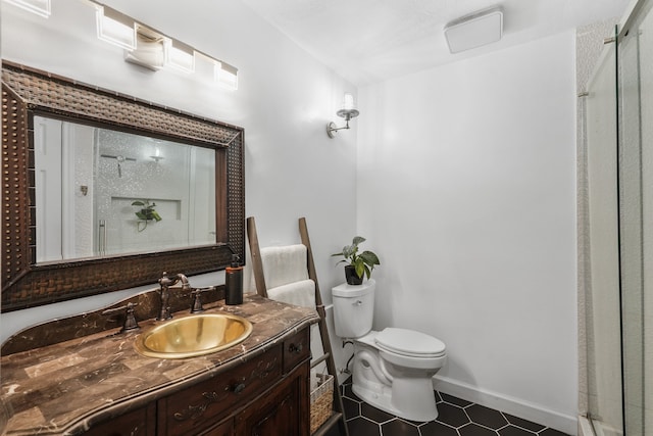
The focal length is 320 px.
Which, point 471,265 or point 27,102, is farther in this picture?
point 471,265

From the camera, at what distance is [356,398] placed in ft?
7.35

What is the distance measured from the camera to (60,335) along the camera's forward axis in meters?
1.01

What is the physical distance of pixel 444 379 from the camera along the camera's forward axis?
7.58ft

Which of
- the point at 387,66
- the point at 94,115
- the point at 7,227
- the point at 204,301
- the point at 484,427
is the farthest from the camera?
the point at 387,66

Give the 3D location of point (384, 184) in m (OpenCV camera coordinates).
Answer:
(0.47, -0.27, 2.60)

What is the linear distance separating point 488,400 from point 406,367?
705mm

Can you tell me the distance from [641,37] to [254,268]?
182cm

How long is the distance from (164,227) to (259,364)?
2.27ft

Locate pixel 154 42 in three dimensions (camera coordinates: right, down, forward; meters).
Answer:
(-0.67, -0.68, 1.24)

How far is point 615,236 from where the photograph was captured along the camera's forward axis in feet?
4.53

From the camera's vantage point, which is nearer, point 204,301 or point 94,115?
point 94,115

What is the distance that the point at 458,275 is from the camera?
2.28m

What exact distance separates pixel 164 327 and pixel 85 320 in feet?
0.80

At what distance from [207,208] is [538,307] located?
2.06 meters

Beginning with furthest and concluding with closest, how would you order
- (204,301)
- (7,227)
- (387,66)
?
(387,66), (204,301), (7,227)

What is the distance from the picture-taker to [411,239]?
2.47 m

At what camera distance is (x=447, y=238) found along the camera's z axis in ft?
7.63

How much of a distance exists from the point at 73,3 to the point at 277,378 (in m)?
1.45

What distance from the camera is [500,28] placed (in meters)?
1.81

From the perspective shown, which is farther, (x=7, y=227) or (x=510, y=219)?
(x=510, y=219)

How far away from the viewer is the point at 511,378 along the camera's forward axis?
2088 mm

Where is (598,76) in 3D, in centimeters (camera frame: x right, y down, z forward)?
(136, -71, 160)
